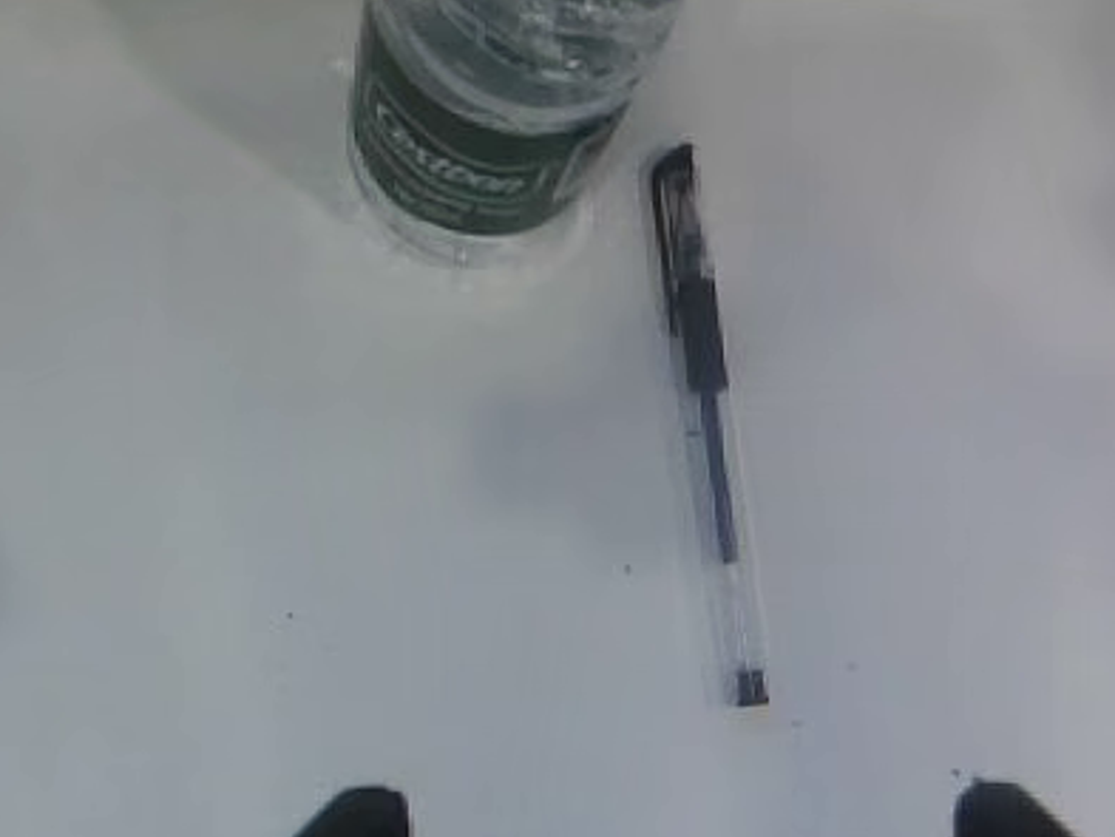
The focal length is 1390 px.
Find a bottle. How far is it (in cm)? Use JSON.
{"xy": [500, 41], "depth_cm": 26.3}
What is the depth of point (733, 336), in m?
0.375
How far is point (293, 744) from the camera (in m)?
0.326
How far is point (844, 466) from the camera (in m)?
0.377
